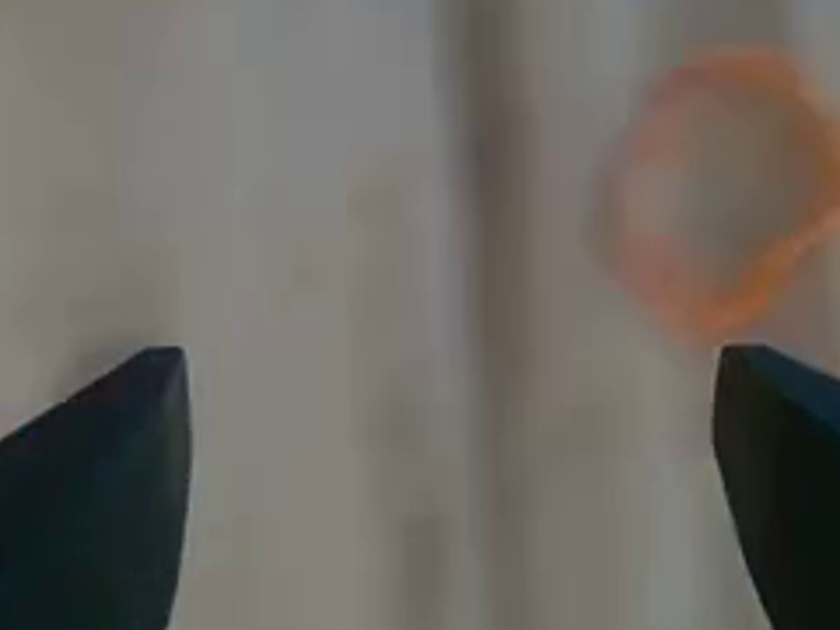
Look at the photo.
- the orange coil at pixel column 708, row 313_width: 4.6 cm
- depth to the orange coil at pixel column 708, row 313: 22.7 cm
